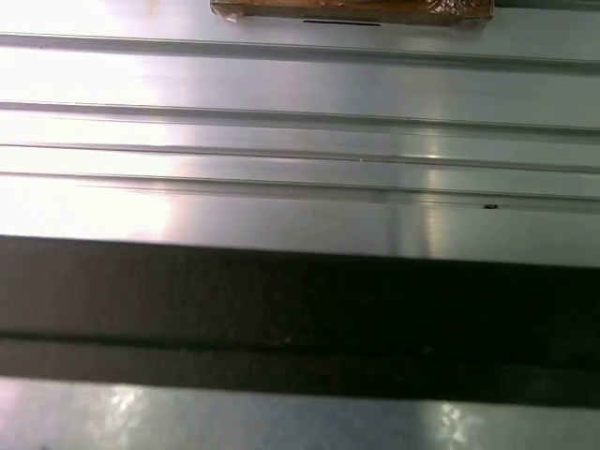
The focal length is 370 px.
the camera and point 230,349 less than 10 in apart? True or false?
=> True.
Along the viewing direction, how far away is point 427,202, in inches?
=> 8.4 in.
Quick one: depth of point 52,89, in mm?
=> 213 mm.
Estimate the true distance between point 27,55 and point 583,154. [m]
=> 0.326 m.
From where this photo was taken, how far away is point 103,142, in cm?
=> 21.3 cm.
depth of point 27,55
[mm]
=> 213 mm.
